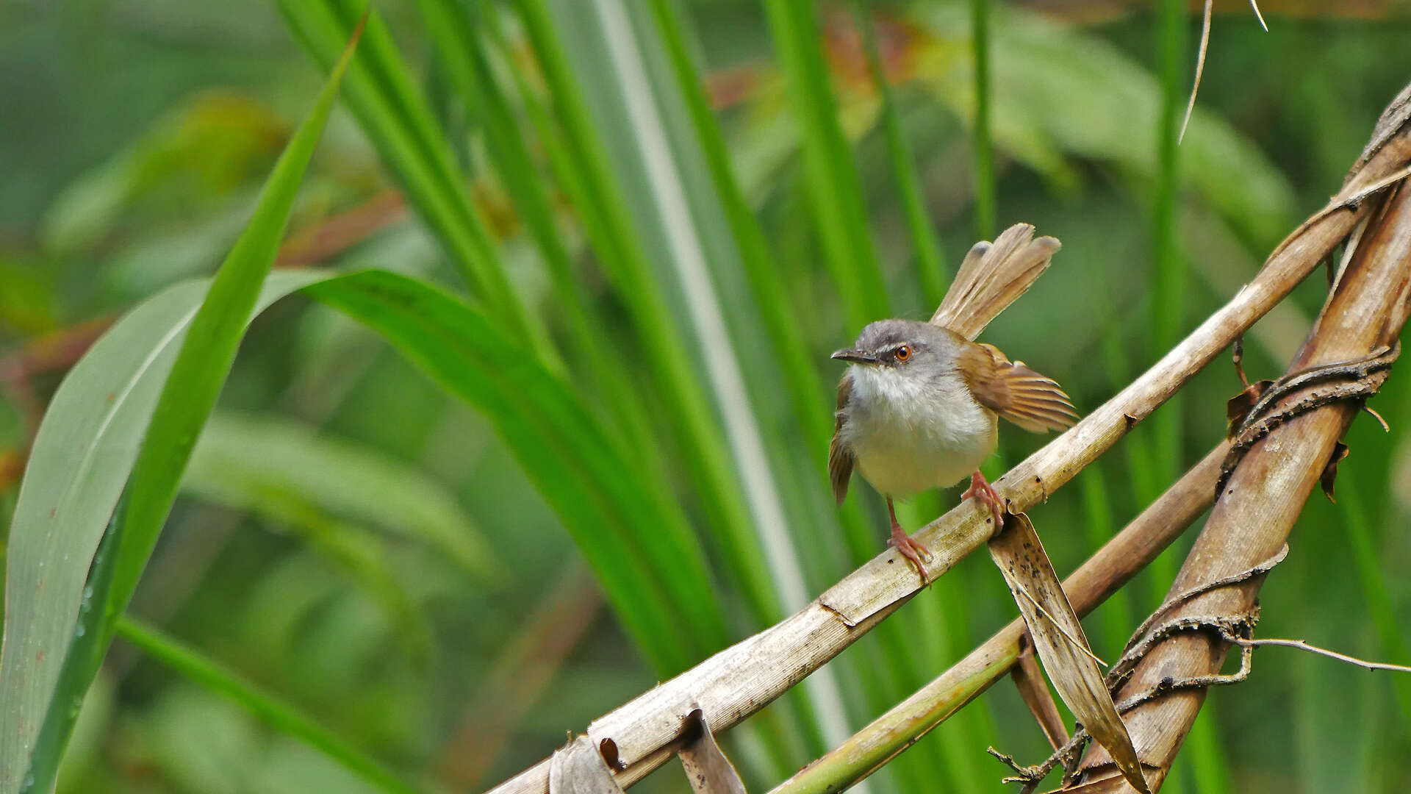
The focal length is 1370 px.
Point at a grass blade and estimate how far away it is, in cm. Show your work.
Pixel: (558, 461)
Endpoints: (380, 271), (724, 642)
Size in the image = √((724 - 380)² + (642 - 271)²) = 506 px
Actual size ≈ 13.0 cm
Distance from the camera = focal length · actual size / size in the image = 1370 · 13.0 / 506 = 35.2 cm
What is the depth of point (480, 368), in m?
0.34
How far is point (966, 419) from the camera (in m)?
0.42
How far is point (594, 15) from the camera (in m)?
0.45
